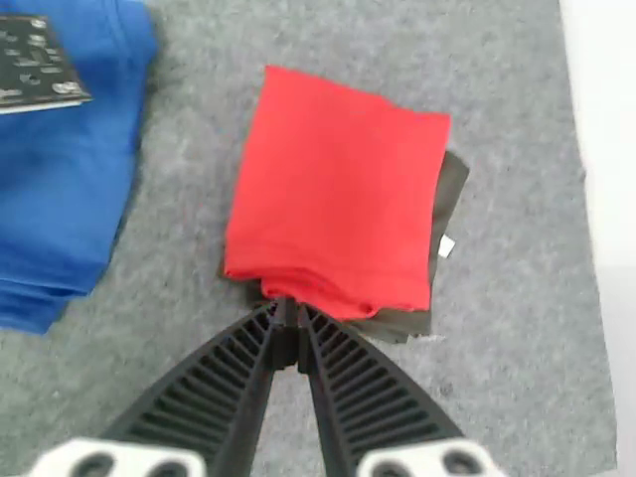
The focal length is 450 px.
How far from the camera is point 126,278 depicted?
290 mm

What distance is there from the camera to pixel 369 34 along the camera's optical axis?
0.389 meters

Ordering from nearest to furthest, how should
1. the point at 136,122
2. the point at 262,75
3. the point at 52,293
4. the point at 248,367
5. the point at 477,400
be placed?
the point at 248,367, the point at 52,293, the point at 136,122, the point at 262,75, the point at 477,400

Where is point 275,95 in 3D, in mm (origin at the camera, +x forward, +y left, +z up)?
(318, 37, 102)

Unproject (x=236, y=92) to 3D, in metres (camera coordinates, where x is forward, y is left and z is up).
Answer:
(0.334, 0.068, 0.109)

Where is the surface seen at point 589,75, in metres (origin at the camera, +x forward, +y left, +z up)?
(0.469, -0.274, 0.172)

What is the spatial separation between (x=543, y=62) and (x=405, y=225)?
28.9 centimetres

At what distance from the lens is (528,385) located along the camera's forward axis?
40.6cm

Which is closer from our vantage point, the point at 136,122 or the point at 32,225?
the point at 32,225

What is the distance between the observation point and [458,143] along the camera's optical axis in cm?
41.1

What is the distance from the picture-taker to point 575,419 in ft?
1.386

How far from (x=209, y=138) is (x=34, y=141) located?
10.7 cm

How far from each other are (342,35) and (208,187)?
0.177m

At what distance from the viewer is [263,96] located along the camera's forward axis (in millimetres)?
317

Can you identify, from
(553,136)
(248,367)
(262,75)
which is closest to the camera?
(248,367)

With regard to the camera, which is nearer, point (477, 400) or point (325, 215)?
point (325, 215)

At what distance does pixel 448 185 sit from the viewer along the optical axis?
1.183 feet

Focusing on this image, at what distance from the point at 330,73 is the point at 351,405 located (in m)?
0.325

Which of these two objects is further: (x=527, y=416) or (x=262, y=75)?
(x=527, y=416)

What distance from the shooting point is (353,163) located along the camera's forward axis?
1.058ft

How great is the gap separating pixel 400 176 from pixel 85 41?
0.231m

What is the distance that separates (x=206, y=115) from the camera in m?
0.323

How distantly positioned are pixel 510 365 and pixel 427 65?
281 millimetres
